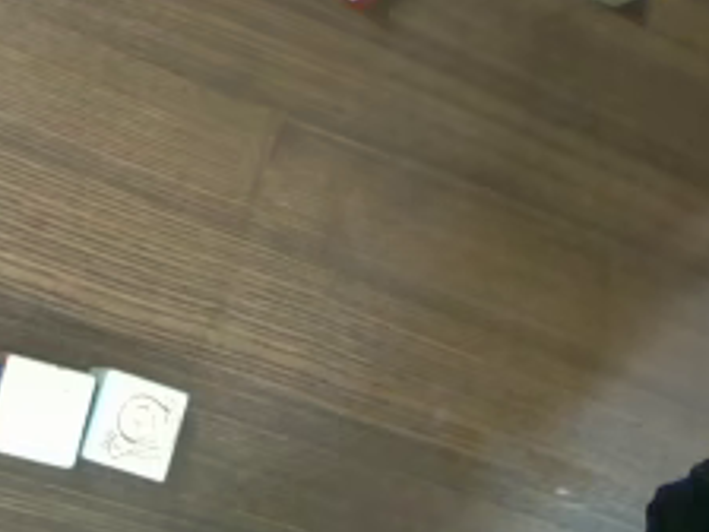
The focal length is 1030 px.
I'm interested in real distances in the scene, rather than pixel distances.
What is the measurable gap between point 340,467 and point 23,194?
0.159 metres

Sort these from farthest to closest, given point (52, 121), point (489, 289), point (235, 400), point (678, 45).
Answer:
point (678, 45) > point (489, 289) > point (235, 400) > point (52, 121)

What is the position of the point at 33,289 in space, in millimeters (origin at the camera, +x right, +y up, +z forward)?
(-114, -9, 357)

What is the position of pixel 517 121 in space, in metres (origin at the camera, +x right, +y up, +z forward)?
(0.070, 0.064, 0.465)

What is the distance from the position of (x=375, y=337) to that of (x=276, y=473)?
0.067 m

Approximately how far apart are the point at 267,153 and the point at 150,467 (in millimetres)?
132

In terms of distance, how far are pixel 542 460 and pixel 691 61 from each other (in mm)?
208

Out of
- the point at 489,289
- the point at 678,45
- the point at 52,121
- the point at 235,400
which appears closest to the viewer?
the point at 52,121

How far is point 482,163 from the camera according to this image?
454mm

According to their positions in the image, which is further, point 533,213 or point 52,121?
point 533,213

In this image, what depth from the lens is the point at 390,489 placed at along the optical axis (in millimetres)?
418

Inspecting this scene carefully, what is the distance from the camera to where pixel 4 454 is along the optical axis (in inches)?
13.68

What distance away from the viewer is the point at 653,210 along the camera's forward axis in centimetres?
49.6

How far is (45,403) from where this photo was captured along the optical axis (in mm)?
327

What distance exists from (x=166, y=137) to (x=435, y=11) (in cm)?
13.9

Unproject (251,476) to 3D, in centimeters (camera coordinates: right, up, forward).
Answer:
(-4.0, -7.8, 39.1)

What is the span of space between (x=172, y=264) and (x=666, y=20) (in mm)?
280

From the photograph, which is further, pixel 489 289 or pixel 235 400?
pixel 489 289

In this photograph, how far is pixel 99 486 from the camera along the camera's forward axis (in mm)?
363

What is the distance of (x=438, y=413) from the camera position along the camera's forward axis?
43.2 centimetres

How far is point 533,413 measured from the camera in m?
0.454

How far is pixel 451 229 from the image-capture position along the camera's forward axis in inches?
17.43
